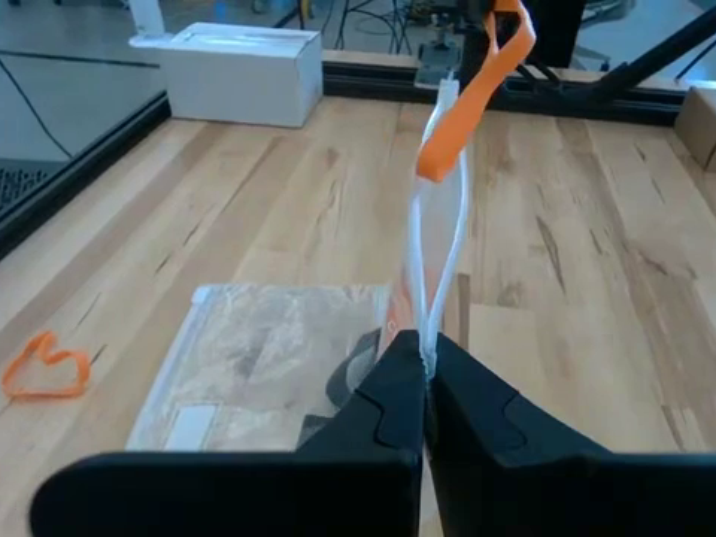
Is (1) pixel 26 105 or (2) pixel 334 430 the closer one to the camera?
(2) pixel 334 430

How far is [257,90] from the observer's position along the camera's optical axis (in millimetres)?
537

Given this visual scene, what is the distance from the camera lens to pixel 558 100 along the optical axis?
58.4 centimetres

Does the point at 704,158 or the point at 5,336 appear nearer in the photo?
the point at 5,336

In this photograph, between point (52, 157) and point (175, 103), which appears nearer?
point (175, 103)

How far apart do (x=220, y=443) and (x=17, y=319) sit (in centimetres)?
18.3

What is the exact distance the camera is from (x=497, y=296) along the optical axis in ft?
1.153

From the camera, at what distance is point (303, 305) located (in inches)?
13.52

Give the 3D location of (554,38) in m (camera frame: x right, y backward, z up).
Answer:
(0.365, -0.880, 0.428)

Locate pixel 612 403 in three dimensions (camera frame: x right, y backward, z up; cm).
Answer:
(15.3, -28.1, -8.1)

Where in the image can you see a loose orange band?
(46, 366)

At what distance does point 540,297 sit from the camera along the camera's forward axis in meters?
0.350

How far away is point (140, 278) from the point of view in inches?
14.48

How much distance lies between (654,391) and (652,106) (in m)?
0.429

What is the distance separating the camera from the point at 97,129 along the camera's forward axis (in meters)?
2.262

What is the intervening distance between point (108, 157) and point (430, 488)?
1.454ft

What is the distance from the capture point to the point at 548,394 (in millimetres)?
286

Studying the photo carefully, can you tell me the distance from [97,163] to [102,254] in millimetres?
142
